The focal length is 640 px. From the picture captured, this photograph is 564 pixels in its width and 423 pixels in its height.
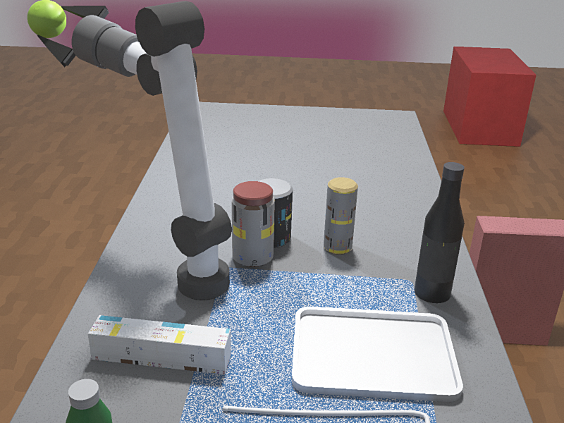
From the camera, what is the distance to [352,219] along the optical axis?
3.721ft

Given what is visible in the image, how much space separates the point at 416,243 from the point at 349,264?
0.153 metres

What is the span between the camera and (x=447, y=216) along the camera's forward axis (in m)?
0.972

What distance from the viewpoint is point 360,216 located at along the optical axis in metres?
1.288

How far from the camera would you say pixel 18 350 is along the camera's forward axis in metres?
2.105

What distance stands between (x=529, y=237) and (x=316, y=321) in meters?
1.231

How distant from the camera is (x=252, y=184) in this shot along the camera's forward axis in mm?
1096

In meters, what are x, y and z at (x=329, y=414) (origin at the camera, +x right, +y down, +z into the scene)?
(0.061, 0.261, 0.823)

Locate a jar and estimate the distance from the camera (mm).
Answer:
(252, 223), 1070 mm

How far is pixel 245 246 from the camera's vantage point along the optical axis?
1.093 meters

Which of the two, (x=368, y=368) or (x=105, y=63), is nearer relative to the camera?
(x=368, y=368)

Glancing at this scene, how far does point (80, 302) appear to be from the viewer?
1021mm

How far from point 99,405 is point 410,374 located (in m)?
0.433

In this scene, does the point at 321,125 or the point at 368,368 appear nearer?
the point at 368,368

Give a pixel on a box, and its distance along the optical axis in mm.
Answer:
(160,344), 874 mm

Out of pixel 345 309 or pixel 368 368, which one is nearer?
pixel 368 368

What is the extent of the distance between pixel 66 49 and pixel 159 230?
14.29 inches

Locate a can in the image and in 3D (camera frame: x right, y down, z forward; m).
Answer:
[340,215], at (0.101, 0.007, 1.119)

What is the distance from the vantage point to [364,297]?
3.450 feet

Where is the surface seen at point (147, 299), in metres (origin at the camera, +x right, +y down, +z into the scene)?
(-0.216, 0.142, 1.030)
